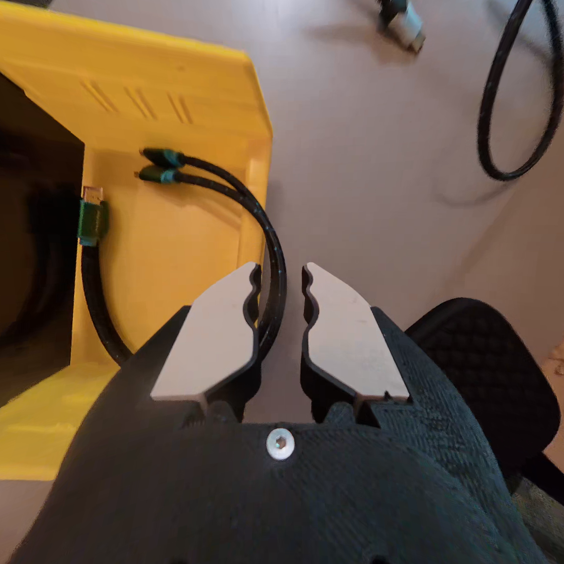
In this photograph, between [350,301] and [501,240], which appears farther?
[501,240]

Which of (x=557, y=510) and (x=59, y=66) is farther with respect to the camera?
(x=557, y=510)

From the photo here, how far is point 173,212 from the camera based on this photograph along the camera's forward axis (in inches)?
8.10

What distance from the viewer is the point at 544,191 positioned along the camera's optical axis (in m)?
0.237

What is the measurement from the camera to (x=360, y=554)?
3.7 cm

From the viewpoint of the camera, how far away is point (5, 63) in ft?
0.405

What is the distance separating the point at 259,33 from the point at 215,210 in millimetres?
159

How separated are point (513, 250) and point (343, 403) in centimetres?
28.7

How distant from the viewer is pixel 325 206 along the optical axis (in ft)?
0.724

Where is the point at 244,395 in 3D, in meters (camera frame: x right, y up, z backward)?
(-0.012, -0.036, -0.074)

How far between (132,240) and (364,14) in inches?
11.35

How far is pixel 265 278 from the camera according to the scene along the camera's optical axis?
0.711 ft

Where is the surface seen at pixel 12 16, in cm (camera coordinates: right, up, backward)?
(-11.5, 11.3, -10.1)

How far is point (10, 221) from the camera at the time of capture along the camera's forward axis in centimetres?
14.1

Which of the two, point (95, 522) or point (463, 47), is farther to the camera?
point (463, 47)

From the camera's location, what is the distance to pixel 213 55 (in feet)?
0.358

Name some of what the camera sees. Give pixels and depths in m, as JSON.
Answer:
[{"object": "yellow bin", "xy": [171, 100], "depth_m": 0.138}, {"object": "loose silver plug", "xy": [406, 24], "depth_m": 0.208}]

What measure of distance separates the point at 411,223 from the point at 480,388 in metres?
0.168
